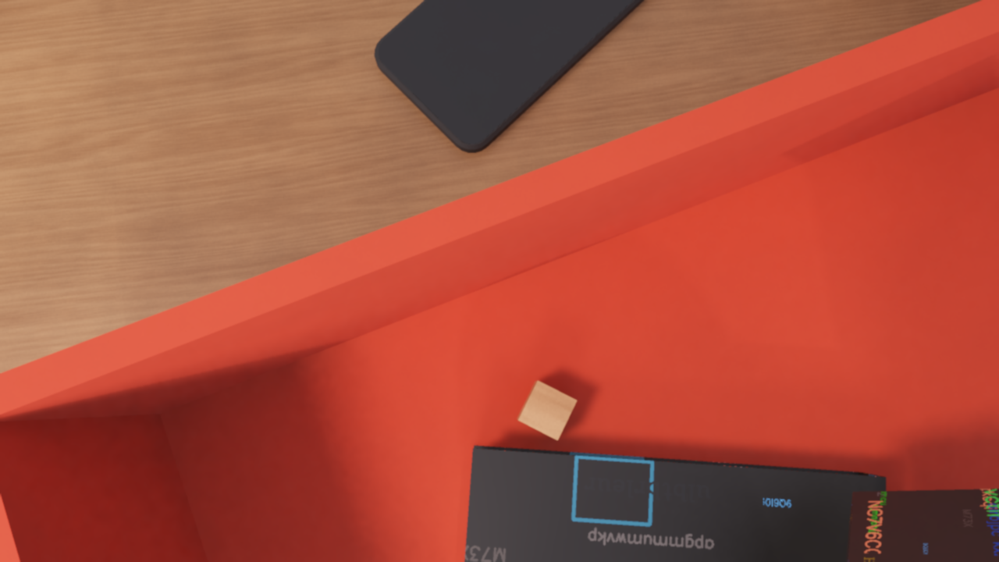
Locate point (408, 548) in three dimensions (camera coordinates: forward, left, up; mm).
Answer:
(320, 38, -111)

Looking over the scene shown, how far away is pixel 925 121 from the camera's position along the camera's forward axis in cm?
35.1

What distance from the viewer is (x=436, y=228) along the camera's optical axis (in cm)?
22.1

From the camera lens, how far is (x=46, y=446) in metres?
0.24

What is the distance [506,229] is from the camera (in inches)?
9.25

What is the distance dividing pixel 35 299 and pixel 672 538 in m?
0.29

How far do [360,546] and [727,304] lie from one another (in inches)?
7.36

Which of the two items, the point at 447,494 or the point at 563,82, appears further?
the point at 563,82

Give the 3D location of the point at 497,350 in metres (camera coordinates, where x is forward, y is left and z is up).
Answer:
(0.333, 0.001, -0.030)

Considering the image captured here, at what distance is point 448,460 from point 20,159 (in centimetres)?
23.4

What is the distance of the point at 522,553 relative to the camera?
0.985 feet

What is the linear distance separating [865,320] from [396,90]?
23.2cm

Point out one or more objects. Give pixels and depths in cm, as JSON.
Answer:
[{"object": "cube", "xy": [546, 410], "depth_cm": 31.2}]

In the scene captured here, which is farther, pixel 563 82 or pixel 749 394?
pixel 563 82

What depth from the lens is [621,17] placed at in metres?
0.35

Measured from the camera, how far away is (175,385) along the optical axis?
0.27m

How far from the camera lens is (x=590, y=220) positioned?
0.28 meters

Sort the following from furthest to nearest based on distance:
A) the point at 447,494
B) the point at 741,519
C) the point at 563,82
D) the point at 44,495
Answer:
the point at 563,82
the point at 447,494
the point at 741,519
the point at 44,495
